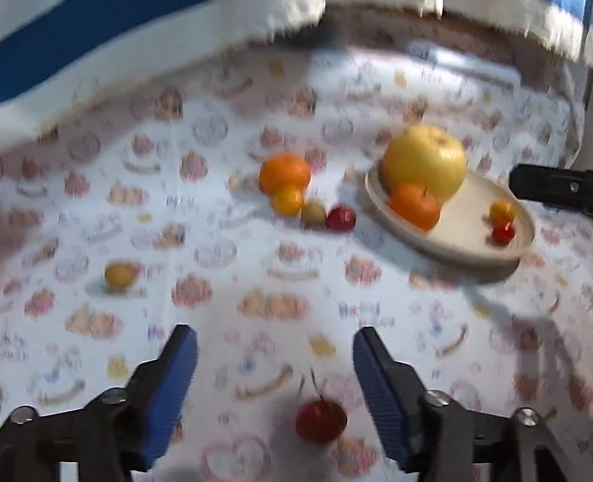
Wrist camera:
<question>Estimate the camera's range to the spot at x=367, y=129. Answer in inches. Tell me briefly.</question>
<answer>The spot at x=367, y=129 is at a depth of 13.7 inches.</answer>
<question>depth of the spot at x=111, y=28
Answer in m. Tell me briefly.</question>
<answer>The distance from the camera to the spot at x=111, y=28 is 0.190 meters.</answer>
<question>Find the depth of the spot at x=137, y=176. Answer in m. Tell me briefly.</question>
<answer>The estimated depth of the spot at x=137, y=176 from the camera is 0.320 meters.</answer>
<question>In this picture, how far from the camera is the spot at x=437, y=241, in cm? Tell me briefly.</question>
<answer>The spot at x=437, y=241 is at a depth of 25.2 centimeters.</answer>
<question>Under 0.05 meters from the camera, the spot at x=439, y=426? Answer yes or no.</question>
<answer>no</answer>
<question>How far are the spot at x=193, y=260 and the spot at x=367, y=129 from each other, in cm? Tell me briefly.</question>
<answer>Straight-line distance, the spot at x=193, y=260 to the spot at x=367, y=129: 23.2 centimeters.</answer>
